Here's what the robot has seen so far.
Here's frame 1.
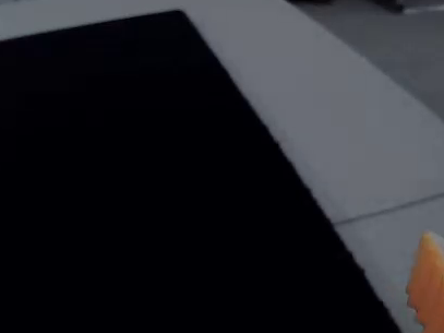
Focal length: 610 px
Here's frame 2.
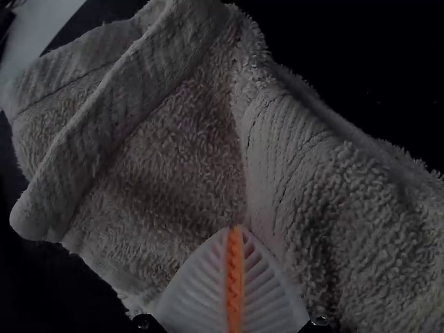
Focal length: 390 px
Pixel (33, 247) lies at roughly 21 centimeters from the camera.
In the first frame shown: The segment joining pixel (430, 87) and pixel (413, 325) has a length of 222 centimeters.
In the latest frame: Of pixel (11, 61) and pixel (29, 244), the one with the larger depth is pixel (11, 61).
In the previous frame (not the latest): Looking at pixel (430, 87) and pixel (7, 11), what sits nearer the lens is pixel (7, 11).
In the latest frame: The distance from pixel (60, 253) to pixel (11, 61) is 32 centimeters.
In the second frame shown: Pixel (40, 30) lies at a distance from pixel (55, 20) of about 3 centimeters.
